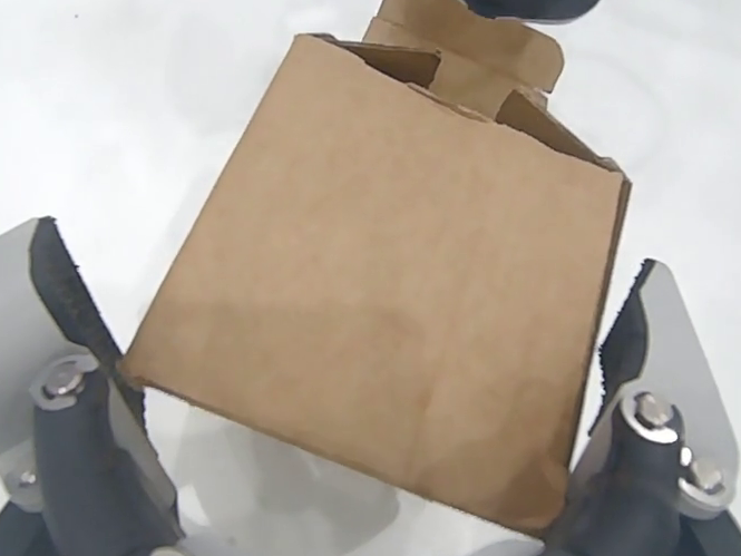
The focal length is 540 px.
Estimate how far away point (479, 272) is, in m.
0.103
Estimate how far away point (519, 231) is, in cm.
10.8
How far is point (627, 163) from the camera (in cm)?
22.2
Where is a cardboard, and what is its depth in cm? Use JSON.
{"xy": [382, 290], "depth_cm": 9.8}
